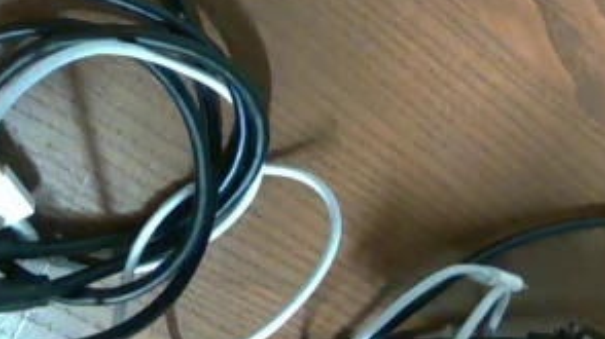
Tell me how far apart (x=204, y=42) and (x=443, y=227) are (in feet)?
0.343

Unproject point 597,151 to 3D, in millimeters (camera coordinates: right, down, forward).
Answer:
(96, -7, 233)

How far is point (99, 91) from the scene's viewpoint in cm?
16.5

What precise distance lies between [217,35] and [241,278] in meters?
0.076

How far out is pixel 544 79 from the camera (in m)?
0.213

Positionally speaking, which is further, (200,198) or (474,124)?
(474,124)

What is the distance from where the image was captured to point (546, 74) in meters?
0.212

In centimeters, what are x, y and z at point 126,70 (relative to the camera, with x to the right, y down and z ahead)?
(-4.5, -2.5, 16.5)

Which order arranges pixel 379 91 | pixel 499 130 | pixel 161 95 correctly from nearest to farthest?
pixel 161 95 < pixel 379 91 < pixel 499 130

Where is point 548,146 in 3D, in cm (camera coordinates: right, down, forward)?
(7.8, -0.8, 22.5)

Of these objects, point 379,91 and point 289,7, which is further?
point 379,91

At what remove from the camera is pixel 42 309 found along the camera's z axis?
0.185 m

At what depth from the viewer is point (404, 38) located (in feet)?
0.623

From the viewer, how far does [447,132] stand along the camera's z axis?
20.8cm

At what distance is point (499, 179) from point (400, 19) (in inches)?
2.66

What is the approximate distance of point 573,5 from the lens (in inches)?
8.07

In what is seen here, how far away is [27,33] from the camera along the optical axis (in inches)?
5.87

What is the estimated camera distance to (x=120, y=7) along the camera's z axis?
0.515 ft

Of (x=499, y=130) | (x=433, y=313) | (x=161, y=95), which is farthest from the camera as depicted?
(x=433, y=313)

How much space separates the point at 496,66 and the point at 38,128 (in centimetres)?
13.3

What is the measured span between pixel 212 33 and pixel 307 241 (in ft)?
0.238

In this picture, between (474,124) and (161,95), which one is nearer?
(161,95)
